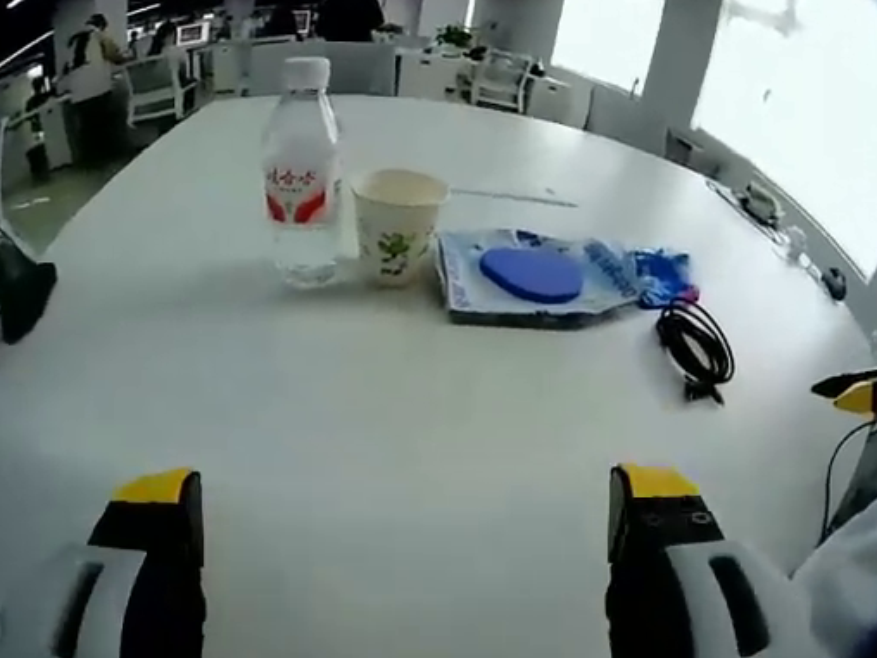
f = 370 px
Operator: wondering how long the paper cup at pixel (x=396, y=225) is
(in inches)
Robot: Around 3.8 in, longest side.
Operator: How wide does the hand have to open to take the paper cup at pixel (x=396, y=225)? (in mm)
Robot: 59 mm or so.
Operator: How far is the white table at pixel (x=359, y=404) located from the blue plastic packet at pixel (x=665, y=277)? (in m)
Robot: approx 0.391 m
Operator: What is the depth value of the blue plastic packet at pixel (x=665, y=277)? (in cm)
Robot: 36.7 cm or so.
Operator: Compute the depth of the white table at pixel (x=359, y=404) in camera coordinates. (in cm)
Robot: It's 22.1 cm away.
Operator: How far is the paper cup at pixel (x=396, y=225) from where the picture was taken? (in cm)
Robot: Depth: 25.4 cm.
